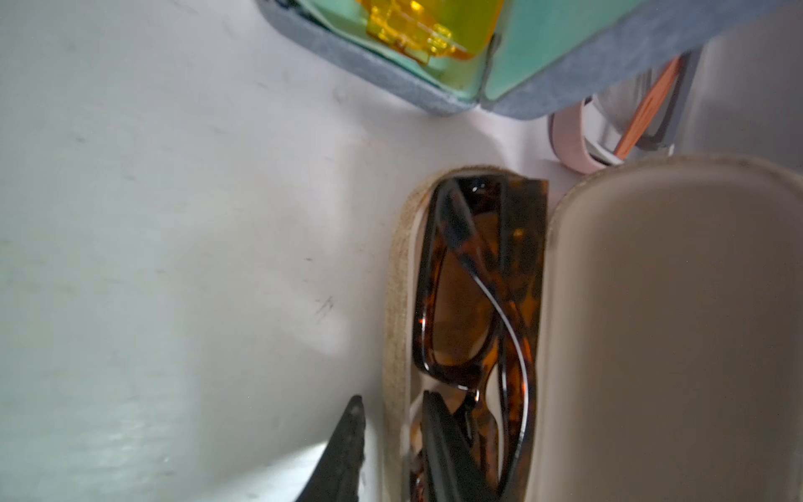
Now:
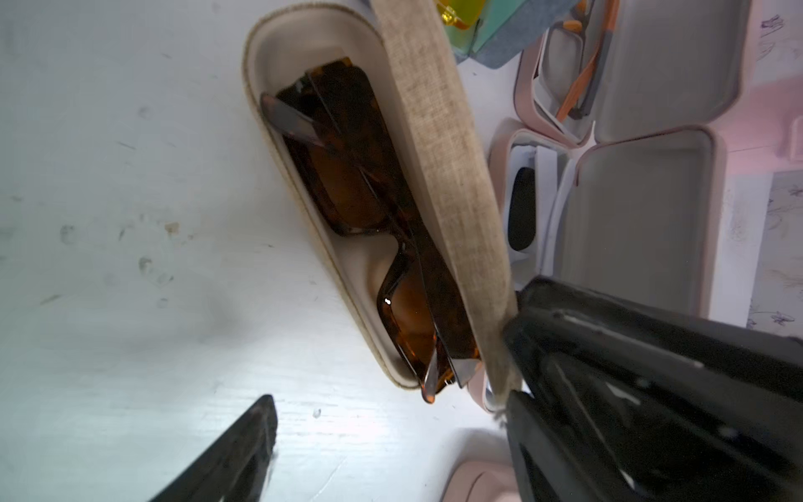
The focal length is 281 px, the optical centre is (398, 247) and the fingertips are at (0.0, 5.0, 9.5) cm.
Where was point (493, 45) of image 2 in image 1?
[524, 96]
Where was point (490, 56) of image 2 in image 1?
[518, 108]
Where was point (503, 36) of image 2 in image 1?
[545, 84]
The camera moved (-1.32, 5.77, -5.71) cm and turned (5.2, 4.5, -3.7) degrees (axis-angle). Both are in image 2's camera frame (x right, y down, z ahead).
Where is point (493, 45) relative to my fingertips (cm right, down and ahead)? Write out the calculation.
In image 1: (524, 96)
Lens distortion: small, but non-square pixels can throw off triangulation
Depth ≈ 12.7 cm
Right of the camera ≈ 4.3 cm
Down from the camera ≈ -8.6 cm
From the fingertips = (right, down, depth) - fingertips = (4.3, -8.6, 12.7) - (0.0, 5.0, 9.5) = (4.3, -13.6, 3.2) cm
If I closed now, would that point be between the fingertips? no
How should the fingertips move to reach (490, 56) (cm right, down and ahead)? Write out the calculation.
In image 1: (518, 108)
Lens distortion: small, but non-square pixels can throw off triangulation
Depth ≈ 13.4 cm
Right of the camera ≈ 4.4 cm
Down from the camera ≈ -8.6 cm
From the fingertips = (right, down, depth) - fingertips = (4.4, -8.6, 13.4) - (0.0, 5.0, 9.5) = (4.4, -13.6, 3.9) cm
If I closed now, would that point be between the fingertips? no
